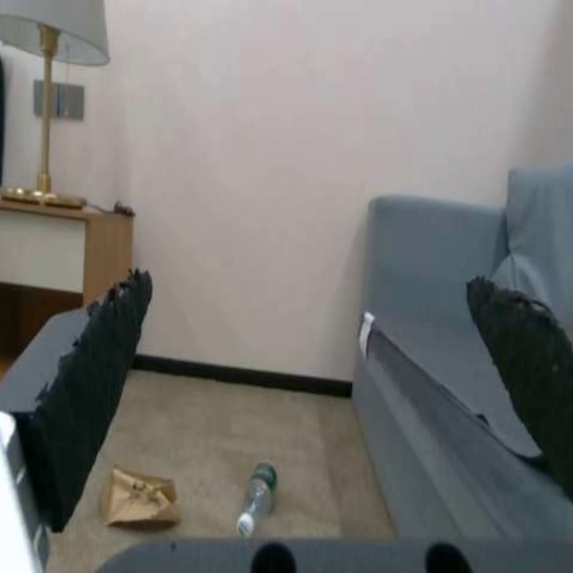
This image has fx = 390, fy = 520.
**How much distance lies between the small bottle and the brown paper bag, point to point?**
9.6 inches

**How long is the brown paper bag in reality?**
6.1 inches

